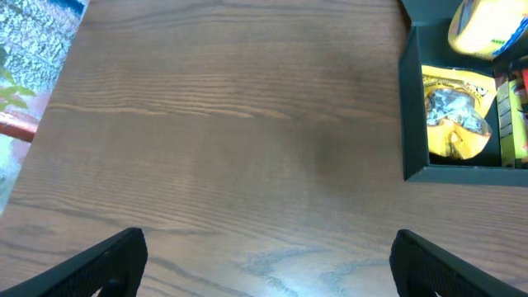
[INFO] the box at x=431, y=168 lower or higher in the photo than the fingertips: higher
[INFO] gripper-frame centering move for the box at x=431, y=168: 18 centimeters to the right, 7 centimeters down
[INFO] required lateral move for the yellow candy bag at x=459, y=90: right
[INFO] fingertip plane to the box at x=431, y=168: 17 centimeters
